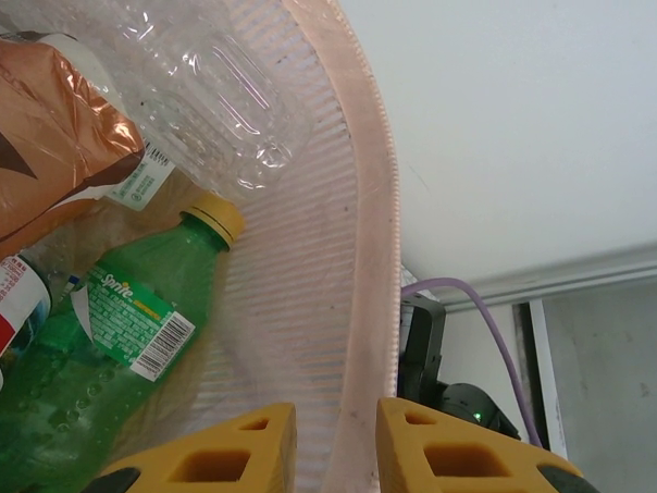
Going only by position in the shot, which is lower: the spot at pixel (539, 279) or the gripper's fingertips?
the gripper's fingertips
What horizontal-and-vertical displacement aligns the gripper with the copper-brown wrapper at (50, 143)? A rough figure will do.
9 centimetres left, 5 centimetres up
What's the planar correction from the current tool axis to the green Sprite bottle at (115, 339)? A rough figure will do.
10 centimetres left, 4 centimetres down
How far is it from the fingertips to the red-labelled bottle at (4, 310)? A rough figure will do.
14 centimetres
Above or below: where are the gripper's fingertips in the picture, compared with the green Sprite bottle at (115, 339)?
below
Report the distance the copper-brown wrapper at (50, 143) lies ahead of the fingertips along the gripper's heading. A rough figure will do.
6 centimetres
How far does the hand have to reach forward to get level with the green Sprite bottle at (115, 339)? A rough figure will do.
8 centimetres
